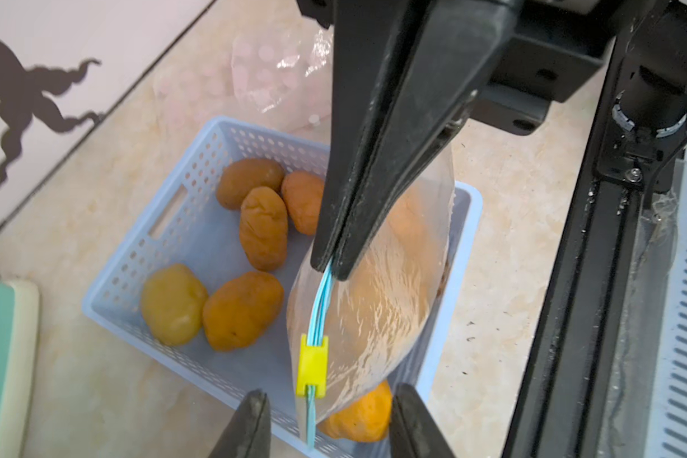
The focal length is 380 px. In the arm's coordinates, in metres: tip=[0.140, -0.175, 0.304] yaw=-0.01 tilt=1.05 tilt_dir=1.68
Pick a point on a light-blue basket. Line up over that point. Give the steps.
Light-blue basket: at (184, 229)
Where the gripper would land: (395, 441)
Offset right in the image ≈ -0.237 m
Offset up in the image ≈ 0.214 m
Image right, in the arm's axes = (cos(yaw), sin(yaw)) = (cos(-0.01), sin(-0.01)) = (1.000, -0.010)
Image up, in the arm's axes = (-sin(yaw), cos(yaw)) = (0.010, 1.000)
Move = offset right · image right + offset up · image up = -0.237 · (1.000, -0.010) + 0.214 · (0.010, 1.000) = (-0.235, 0.216) m
Target = tip + move = (0.140, -0.175) + (-0.235, 0.216) = (-0.095, 0.041) m
Length of the move = √((-0.235)² + 0.216²) = 0.319 m
Lined up before the move (within 0.02 m)? 0.319 ≥ 0.02, so no
